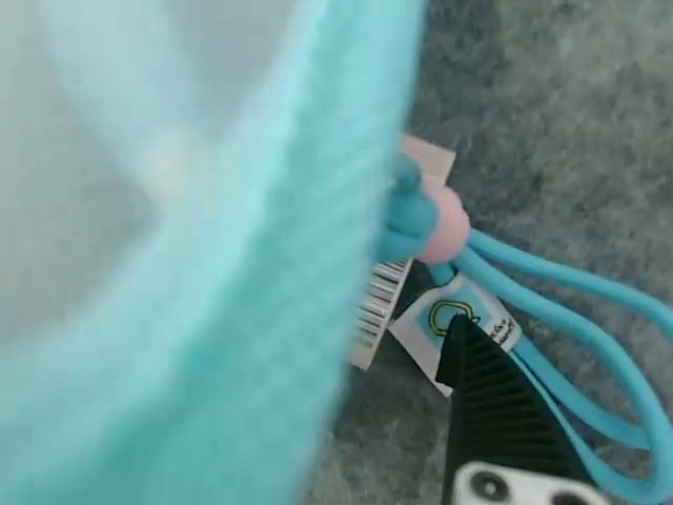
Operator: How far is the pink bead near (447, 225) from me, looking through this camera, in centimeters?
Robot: About 12.6 cm.
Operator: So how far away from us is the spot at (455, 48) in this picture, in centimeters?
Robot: 13.7 cm, roughly.
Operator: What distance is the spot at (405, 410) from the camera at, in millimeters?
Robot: That's 141 mm.
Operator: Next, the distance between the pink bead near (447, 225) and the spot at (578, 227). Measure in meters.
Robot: Roughly 0.043 m in a straight line.
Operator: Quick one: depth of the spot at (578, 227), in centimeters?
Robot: It's roughly 13.9 cm from the lens.
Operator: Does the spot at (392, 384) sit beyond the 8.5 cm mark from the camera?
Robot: Yes
